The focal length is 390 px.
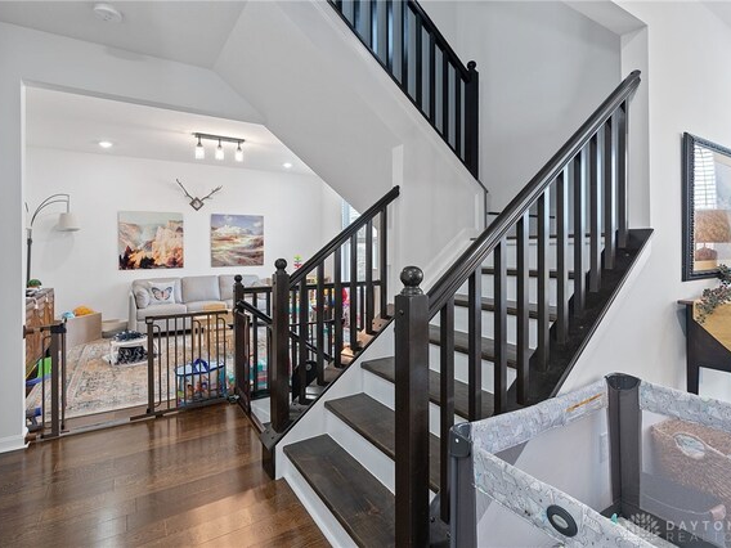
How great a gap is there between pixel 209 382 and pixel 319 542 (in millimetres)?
1996

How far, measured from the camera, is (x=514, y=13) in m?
3.11

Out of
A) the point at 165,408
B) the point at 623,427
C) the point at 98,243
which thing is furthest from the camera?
the point at 98,243

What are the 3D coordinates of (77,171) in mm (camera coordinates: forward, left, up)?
(5931, 4540, 1614)

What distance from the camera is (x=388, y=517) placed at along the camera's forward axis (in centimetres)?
160

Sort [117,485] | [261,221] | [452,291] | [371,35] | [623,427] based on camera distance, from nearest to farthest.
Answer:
[452,291] < [623,427] < [117,485] < [371,35] < [261,221]

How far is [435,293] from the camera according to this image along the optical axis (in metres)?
1.26

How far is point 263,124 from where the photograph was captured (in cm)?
345

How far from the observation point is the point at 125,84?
2856 mm

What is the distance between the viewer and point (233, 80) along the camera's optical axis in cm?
309

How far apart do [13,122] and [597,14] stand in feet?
11.3

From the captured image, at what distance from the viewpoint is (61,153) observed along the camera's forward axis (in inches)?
228

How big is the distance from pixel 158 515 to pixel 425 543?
135 centimetres

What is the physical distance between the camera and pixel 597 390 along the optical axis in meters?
1.54

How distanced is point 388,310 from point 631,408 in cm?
139

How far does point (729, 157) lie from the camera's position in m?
2.28

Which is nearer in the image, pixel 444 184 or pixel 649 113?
pixel 649 113

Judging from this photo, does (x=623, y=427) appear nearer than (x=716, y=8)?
Yes

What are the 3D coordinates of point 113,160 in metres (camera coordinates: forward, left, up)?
(6.18, 4.12, 1.86)

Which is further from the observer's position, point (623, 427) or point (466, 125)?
point (466, 125)

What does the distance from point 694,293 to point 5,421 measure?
4.22 m

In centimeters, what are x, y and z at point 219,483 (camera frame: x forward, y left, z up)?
(210, 81, -115)

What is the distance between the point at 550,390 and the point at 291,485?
1417mm
